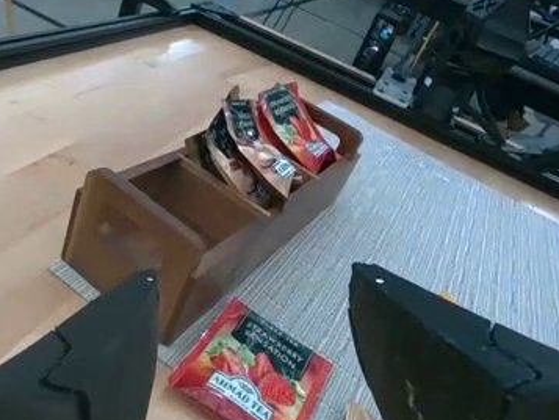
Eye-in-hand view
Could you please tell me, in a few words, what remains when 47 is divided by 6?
The remainder is 5.
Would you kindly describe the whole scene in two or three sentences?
A brown wooden box with compartments sits on a striped mat over a light wooden table, with several tea packets standing in its far section. Another tea packet lies flat in front of the box, between two black gripper fingers. Some dark equipment is visible in the background beyond the table's edge.
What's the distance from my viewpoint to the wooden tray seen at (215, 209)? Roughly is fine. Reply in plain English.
The wooden tray seen at (215, 209) is at a depth of 30 centimetres.
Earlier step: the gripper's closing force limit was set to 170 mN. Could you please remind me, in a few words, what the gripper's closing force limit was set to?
It was 170 mN.
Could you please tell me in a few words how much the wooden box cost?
Sorry, the photo can't show that.
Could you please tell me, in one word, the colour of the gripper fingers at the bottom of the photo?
Black
